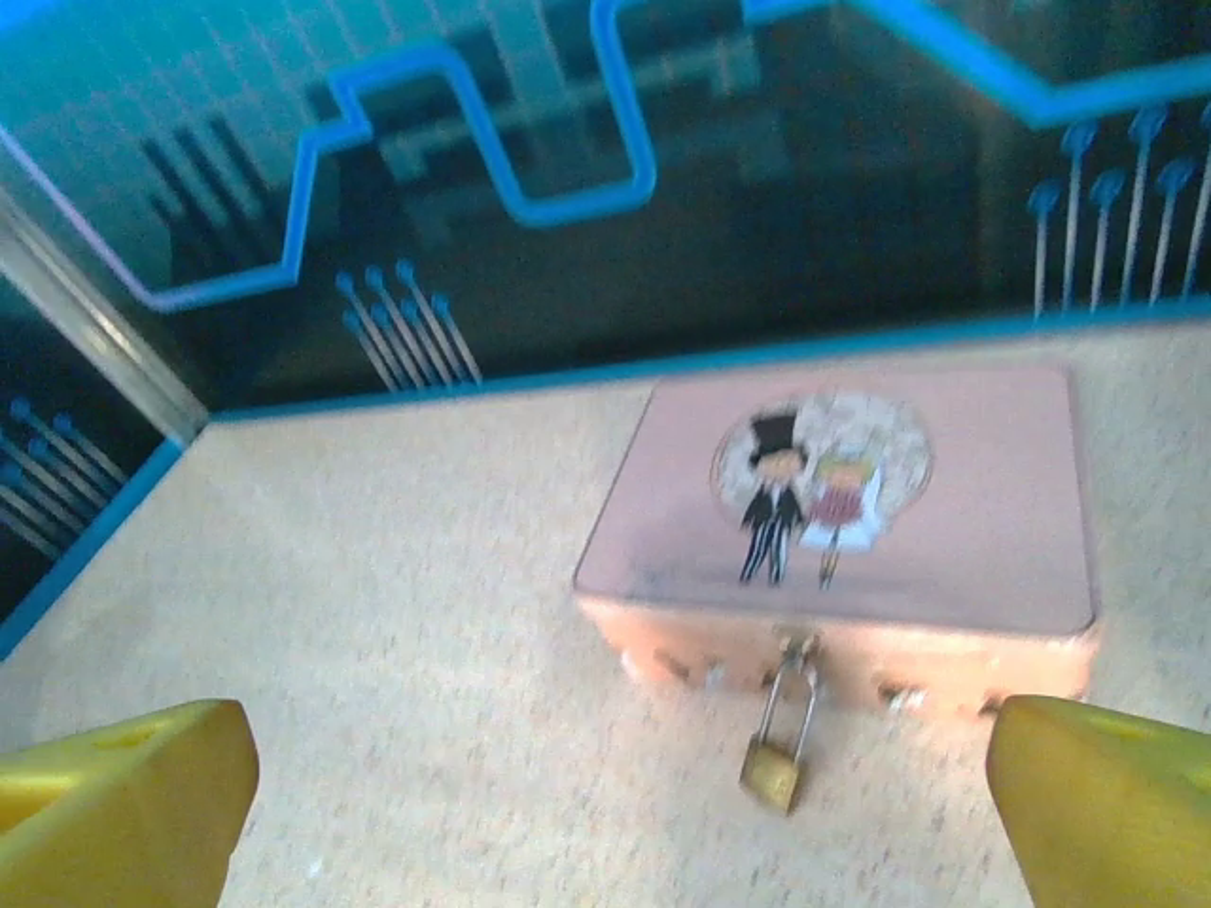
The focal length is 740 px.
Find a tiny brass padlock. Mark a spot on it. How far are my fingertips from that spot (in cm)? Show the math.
Where the fingertips would meet: at (619, 736), depth ~ 9.3 cm
Tiny brass padlock: at (771, 774), depth ~ 35.7 cm
Forward = object depth - fingertip depth = 35.7 - 9.3 = 26.4 cm
Right of the fingertips ~ 7.7 cm
Down from the fingertips ~ 11.7 cm
Straight-line distance = sqrt(forward**2 + right**2 + down**2) = sqrt(26.4**2 + 7.7**2 + 11.7**2) = 29.9 cm
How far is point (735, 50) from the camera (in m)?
0.49
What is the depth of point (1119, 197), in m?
0.49
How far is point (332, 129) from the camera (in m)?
0.60
